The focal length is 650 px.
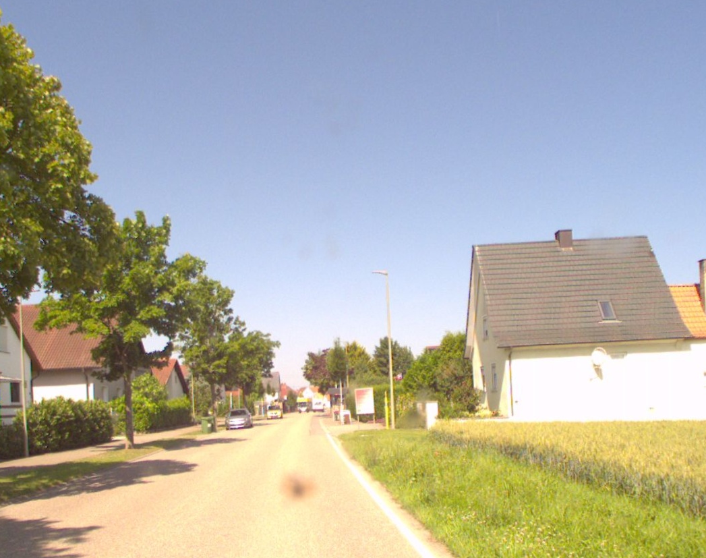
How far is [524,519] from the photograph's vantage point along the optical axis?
7.12 meters

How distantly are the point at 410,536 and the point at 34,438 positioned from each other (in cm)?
2117

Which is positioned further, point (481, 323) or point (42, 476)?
point (481, 323)

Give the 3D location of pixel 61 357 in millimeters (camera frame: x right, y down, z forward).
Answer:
(-19605, 5081, 41935)

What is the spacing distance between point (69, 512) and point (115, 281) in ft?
48.8

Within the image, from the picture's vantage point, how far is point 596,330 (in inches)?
1348

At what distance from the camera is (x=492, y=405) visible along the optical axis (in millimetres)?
36165

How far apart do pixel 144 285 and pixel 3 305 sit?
8.58m

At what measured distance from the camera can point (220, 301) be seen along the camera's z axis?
160 feet

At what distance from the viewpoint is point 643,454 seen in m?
10.1

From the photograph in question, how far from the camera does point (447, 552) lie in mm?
6525

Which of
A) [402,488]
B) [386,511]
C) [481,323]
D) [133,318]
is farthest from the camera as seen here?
[481,323]

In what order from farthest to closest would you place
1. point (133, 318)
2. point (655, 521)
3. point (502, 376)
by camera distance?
point (502, 376), point (133, 318), point (655, 521)

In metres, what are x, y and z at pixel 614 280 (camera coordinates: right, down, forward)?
(13.56, 0.30, 36.57)

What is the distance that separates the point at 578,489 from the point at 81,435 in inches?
966

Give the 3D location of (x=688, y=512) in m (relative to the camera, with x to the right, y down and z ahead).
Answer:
(4.02, 2.79, 7.95)

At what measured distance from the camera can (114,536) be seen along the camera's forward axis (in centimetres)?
718

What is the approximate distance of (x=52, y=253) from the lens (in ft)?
39.0

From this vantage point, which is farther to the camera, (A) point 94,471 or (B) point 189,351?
(B) point 189,351

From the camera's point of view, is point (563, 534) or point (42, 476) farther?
point (42, 476)

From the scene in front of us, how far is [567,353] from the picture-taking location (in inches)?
1322

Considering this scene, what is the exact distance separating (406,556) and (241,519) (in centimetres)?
286

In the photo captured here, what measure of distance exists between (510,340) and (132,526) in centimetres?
2778
